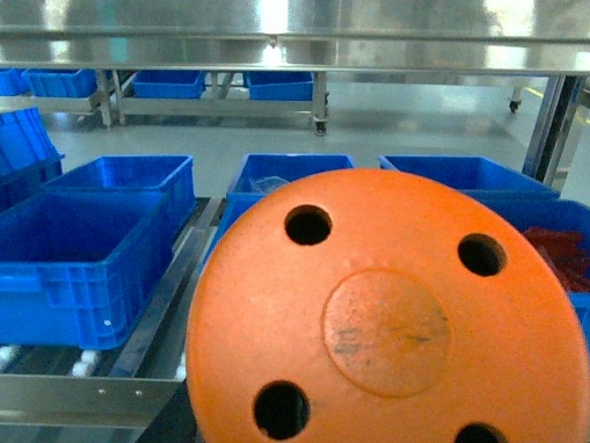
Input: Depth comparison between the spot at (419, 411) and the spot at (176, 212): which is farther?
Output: spot at (176, 212)
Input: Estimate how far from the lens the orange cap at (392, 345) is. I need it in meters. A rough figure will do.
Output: 0.08
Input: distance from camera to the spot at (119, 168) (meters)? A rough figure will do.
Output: 1.54
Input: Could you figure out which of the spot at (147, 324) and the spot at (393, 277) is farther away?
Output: spot at (147, 324)
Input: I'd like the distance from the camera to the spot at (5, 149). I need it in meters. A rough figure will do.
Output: 1.24
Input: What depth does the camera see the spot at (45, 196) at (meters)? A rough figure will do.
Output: 1.09
